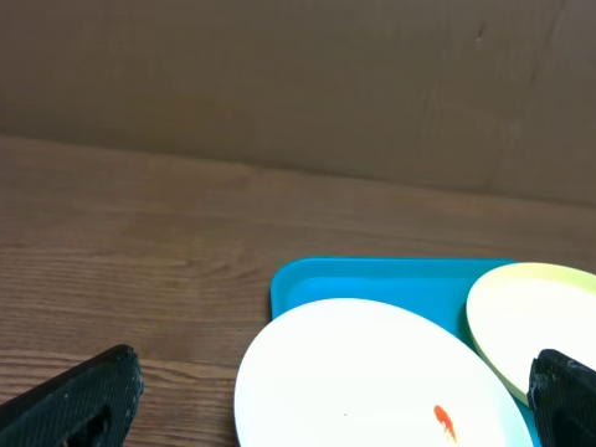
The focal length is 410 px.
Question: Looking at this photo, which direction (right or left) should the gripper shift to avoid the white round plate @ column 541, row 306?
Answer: left

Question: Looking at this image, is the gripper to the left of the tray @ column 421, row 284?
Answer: Yes.

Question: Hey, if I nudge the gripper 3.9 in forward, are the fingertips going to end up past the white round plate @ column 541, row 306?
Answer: No.

